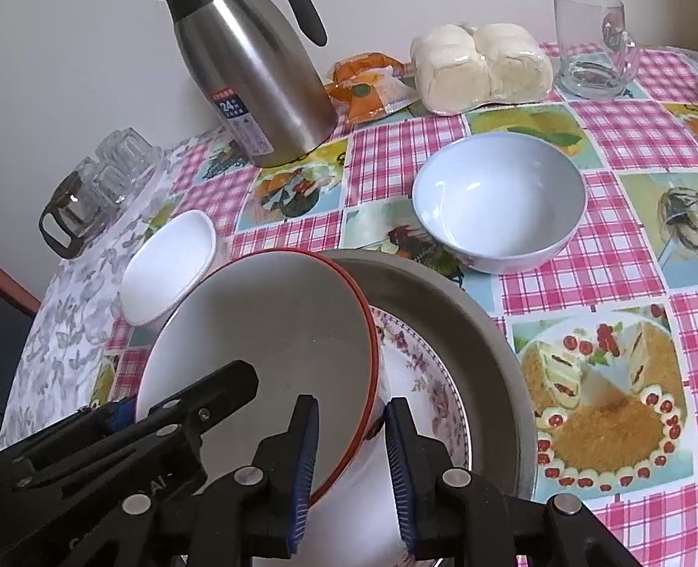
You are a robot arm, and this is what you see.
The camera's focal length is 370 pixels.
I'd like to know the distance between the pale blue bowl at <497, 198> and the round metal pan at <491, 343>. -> 140 mm
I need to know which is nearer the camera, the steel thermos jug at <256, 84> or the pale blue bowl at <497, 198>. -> The pale blue bowl
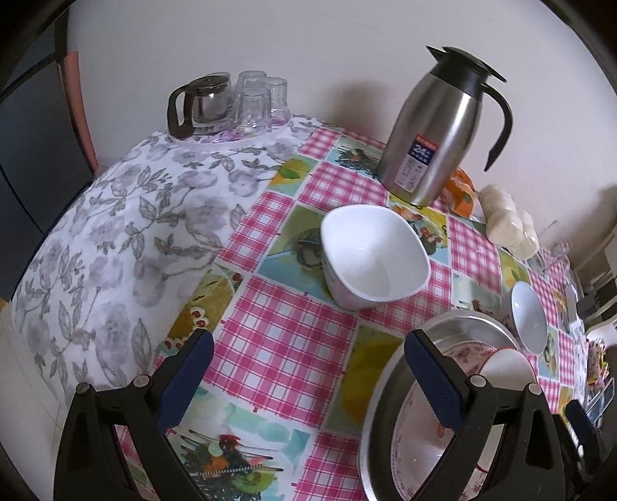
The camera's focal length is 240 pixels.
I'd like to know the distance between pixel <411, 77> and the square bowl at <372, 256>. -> 410 mm
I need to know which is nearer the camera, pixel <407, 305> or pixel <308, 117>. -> Pixel <407, 305>
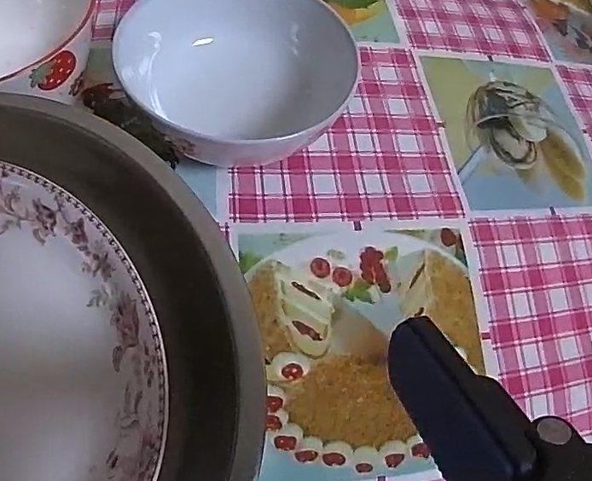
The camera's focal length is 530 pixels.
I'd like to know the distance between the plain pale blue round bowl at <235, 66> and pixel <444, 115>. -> 127 mm
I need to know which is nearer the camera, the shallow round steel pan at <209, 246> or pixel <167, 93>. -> The shallow round steel pan at <209, 246>
